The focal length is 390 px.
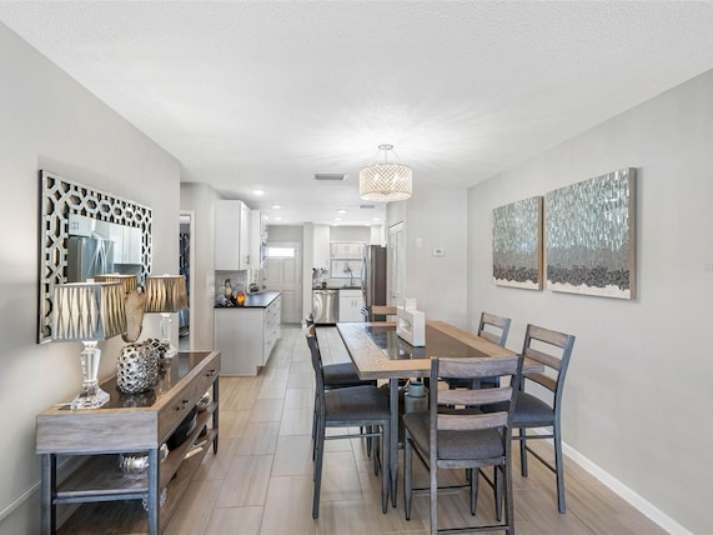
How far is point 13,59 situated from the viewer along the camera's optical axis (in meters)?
1.63

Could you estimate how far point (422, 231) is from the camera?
495 centimetres

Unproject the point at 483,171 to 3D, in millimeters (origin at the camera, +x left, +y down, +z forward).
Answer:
(-1317, -989, 4068)

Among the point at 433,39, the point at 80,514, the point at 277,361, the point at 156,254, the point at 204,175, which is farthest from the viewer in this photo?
the point at 277,361

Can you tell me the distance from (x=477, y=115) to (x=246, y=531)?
2.78 meters

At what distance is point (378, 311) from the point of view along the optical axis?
386 cm

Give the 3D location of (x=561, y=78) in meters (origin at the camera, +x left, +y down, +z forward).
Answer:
(-1.06, -0.98, 2.03)

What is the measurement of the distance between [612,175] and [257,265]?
16.8 ft

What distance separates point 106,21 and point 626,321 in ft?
10.3

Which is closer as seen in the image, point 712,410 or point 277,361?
point 712,410

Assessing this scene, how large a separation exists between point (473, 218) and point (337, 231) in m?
5.18

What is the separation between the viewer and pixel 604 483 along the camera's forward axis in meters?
2.55

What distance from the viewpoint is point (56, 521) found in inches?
75.9

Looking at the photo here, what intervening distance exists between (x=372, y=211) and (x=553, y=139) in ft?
13.7

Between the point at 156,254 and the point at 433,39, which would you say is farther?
the point at 156,254

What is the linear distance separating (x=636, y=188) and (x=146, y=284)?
3.07m

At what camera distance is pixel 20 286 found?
1.68 metres

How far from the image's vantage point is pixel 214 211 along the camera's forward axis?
5.05 m

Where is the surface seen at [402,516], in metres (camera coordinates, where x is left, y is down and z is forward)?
(-0.26, 1.39, 2.18)

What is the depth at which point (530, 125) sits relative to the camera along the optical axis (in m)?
2.72

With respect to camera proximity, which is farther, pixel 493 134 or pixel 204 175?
pixel 204 175

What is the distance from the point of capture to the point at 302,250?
9.07 metres

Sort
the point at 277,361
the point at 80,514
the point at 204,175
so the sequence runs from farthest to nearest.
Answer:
the point at 277,361 > the point at 204,175 > the point at 80,514
